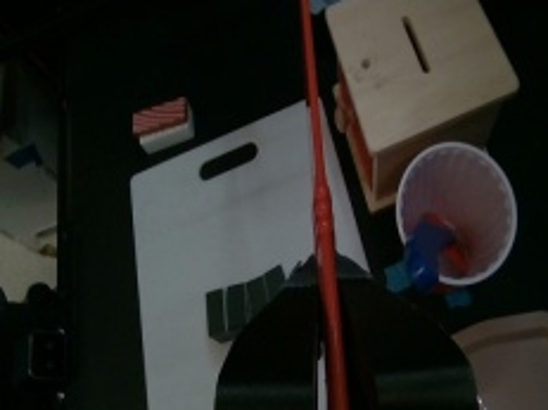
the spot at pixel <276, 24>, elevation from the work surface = 0.0 inches
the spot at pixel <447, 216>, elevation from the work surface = 1.0 inches
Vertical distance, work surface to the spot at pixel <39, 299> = 1.0 inches
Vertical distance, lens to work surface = 16.3 inches
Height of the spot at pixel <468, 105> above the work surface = 4.3 inches
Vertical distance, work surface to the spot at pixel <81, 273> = 0.0 inches
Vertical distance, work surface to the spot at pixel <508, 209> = 4.1 inches
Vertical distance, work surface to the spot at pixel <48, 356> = 0.9 inches
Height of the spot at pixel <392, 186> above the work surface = 1.3 inches
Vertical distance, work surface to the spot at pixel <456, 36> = 4.3 inches
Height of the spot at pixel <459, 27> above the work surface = 4.3 inches
